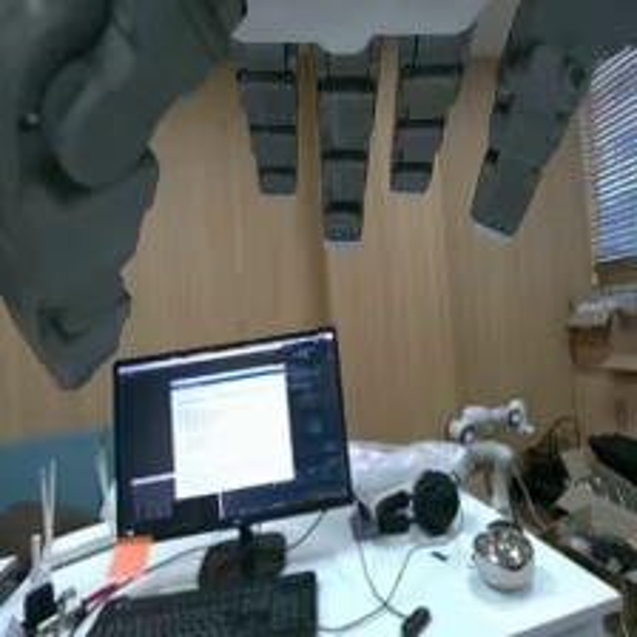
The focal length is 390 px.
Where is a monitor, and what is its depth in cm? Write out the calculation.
Position in the image: (243, 433)
Edge pixels: (119, 449), (345, 428)
Size in the image = sqrt((345 - 119)**2 + (449 - 428)**2) = 227 px
Physical size ~ 53.6 cm
Distance from the camera = focal length * physical size / size in the image = 390 * 53.6 / 227 = 92.1 cm
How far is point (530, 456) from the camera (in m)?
2.932
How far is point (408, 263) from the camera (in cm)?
265.7
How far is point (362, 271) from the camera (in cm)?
258.7
